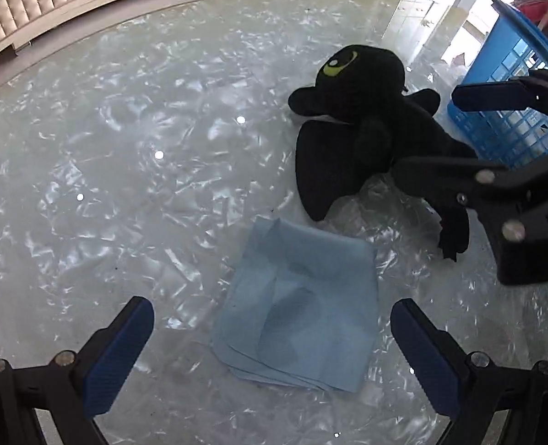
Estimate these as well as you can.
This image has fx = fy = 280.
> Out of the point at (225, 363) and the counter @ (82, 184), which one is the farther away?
the counter @ (82, 184)
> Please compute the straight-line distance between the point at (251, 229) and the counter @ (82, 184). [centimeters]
around 11.0 cm
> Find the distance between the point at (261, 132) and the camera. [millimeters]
around 177 mm
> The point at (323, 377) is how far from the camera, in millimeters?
around 123 mm
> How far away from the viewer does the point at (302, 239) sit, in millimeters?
around 136 mm
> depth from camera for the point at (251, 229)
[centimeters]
around 15.3 cm
